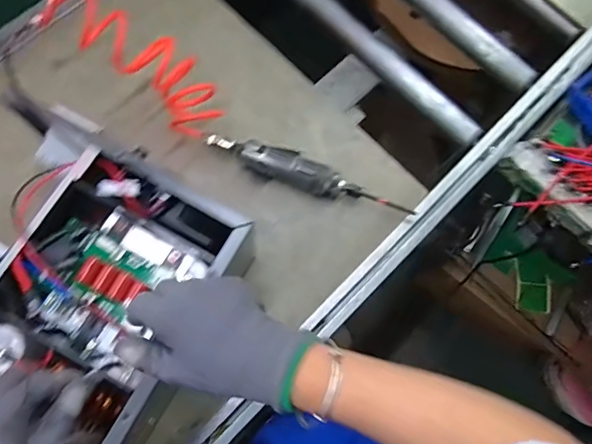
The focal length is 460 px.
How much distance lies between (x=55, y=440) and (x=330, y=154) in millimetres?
488

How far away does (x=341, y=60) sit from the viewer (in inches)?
38.72

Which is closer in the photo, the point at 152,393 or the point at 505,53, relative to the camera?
the point at 152,393

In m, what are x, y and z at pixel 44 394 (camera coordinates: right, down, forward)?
(-0.213, 0.146, 0.391)

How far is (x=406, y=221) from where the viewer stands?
26.32 inches

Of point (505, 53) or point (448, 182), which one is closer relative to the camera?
point (448, 182)

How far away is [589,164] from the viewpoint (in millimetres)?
653

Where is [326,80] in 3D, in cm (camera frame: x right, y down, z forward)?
(6.6, -30.1, 98.4)

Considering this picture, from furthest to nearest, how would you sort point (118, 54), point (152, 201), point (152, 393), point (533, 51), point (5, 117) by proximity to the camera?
point (533, 51)
point (5, 117)
point (118, 54)
point (152, 201)
point (152, 393)

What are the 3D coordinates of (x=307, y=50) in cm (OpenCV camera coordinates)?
(2.4, -35.0, 94.1)

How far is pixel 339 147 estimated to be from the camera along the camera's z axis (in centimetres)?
68.9

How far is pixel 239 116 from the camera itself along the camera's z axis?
0.694m

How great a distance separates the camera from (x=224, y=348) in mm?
327

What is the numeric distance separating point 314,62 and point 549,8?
43.9 centimetres

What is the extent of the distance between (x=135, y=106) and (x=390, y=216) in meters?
0.418

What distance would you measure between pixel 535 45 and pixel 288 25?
20.58 inches

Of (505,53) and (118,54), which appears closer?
(118,54)

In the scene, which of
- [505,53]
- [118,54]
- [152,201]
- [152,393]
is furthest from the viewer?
[505,53]

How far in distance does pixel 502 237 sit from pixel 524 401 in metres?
0.636

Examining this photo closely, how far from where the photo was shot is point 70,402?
395 millimetres

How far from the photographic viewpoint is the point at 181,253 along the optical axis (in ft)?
1.614

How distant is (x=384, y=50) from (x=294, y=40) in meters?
0.264

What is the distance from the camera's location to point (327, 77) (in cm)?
98.2
